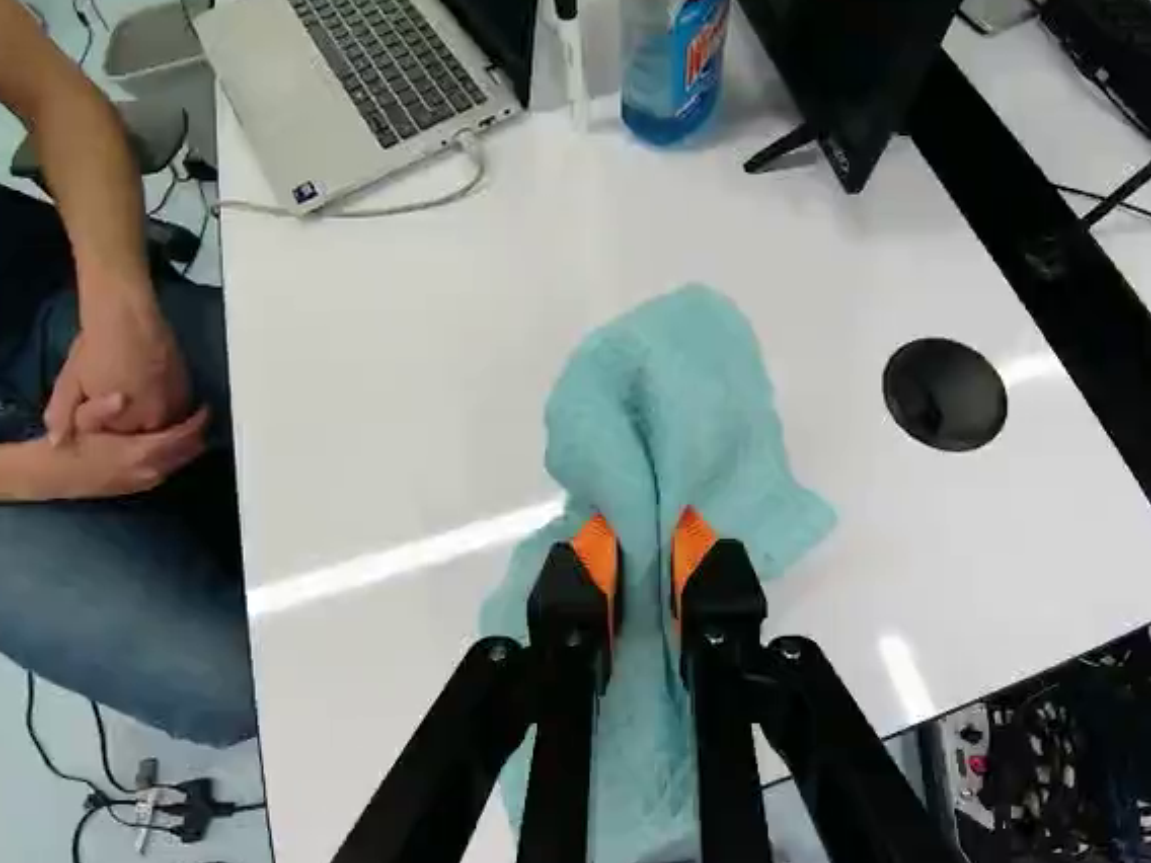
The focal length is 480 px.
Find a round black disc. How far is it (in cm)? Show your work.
Pixel: (943, 394)
Opposite edges: (884, 394), (1006, 394)
Span in the image = 1006 - 884 = 122 px
Real span ≈ 9.0 cm
Depth = focal length × real span / span in the image = 480 × 9.0 / 122 = 35.4 cm
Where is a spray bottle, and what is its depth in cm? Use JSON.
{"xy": [675, 59], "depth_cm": 36.0}
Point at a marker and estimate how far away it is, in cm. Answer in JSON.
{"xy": [568, 39], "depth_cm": 36.2}
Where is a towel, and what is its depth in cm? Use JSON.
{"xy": [671, 394], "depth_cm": 16.2}
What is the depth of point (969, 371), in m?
0.36
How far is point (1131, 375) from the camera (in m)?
0.38
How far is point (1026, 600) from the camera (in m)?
0.31
